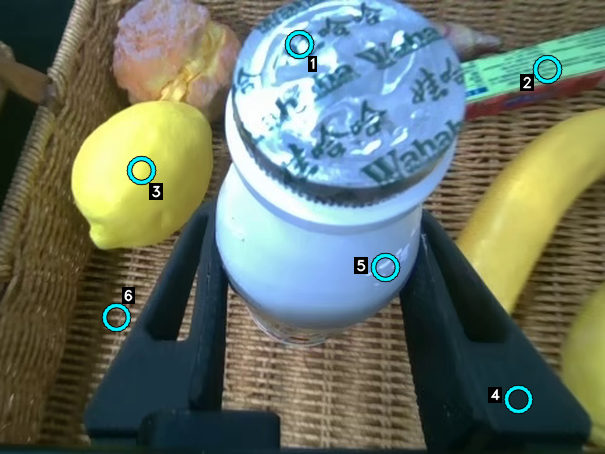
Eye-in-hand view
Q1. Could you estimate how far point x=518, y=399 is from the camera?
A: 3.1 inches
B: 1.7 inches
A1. A

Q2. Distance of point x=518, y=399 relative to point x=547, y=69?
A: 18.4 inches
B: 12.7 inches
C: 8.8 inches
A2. C

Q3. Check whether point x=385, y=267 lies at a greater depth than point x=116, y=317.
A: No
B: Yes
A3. A

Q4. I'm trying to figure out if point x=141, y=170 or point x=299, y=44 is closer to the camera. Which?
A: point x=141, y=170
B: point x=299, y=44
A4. B

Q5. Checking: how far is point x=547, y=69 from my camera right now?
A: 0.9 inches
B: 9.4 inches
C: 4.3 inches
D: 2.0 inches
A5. B

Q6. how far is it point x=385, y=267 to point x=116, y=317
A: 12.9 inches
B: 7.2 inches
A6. B

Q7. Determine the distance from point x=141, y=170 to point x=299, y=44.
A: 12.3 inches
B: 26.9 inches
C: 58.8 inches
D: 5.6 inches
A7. D

